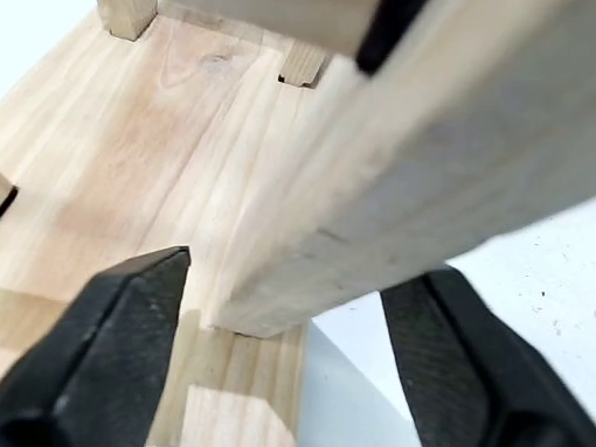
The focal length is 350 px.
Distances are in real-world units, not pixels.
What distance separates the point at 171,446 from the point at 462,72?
12.2cm

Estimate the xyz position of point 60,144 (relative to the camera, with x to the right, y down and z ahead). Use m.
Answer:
(-0.109, -0.036, 0.168)

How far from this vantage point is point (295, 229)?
0.200 ft

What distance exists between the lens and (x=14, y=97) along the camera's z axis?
0.182 metres

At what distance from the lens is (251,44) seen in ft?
0.834

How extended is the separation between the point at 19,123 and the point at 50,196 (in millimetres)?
52

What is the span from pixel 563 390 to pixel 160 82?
0.739 feet

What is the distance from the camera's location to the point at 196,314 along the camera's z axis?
0.129 m

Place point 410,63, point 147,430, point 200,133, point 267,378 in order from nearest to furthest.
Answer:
point 410,63
point 147,430
point 267,378
point 200,133

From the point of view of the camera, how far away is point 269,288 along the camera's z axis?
7.9cm

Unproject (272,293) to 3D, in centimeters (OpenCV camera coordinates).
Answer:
(-0.6, 1.6, 8.1)

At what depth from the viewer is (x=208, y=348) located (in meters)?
0.123

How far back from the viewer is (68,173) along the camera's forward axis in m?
0.158

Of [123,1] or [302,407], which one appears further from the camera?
[123,1]

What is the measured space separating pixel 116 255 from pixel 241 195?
5.9 centimetres

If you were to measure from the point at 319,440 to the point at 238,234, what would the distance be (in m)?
0.082

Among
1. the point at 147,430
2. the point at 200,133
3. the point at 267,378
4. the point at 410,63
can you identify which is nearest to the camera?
the point at 410,63

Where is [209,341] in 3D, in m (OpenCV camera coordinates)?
(-0.031, 0.042, 0.124)

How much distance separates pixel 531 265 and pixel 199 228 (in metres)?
0.182

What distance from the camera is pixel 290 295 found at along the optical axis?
8.0 cm

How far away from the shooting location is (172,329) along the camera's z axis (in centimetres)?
8.9

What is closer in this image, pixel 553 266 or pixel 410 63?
pixel 410 63

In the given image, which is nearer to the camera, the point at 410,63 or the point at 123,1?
the point at 410,63
